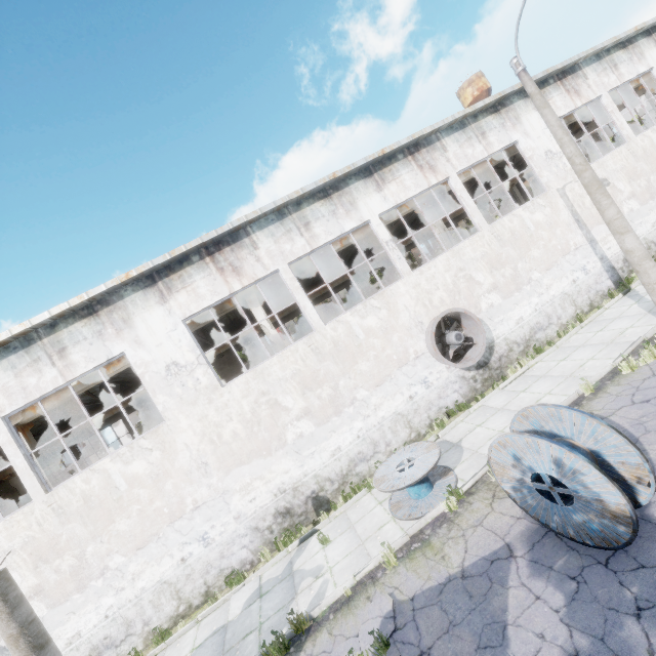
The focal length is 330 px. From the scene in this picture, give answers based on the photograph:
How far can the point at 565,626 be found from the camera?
4.46m

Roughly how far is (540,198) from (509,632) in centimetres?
1542

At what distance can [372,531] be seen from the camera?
8688mm

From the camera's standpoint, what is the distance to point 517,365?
1274 centimetres

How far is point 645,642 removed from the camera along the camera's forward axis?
3.89 m

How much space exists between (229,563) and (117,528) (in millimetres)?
3525

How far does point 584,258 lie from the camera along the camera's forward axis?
47.1 ft

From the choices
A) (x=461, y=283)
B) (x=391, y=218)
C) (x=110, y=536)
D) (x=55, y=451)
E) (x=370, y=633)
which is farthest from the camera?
(x=55, y=451)

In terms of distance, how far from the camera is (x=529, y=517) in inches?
251

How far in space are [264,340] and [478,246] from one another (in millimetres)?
17742

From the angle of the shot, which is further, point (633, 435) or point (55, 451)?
point (55, 451)

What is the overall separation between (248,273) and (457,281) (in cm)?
810

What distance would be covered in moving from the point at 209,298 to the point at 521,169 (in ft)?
121

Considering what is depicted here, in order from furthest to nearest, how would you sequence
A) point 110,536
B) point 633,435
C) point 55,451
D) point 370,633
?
point 55,451, point 110,536, point 633,435, point 370,633

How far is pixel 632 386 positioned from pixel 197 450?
12256 mm

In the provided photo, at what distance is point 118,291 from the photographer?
1072 cm

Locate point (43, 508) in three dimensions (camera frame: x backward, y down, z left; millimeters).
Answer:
(-9586, 5287, 8313)

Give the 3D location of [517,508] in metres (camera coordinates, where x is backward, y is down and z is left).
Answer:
(-6.71, 3.70, -3.87)

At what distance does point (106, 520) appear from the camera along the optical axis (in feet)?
32.2

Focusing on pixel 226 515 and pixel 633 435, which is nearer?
pixel 633 435

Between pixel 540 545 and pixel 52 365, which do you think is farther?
pixel 52 365

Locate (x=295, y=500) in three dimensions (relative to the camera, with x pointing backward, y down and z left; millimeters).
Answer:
(-10875, 5726, 1071)

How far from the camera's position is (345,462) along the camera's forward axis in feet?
37.2
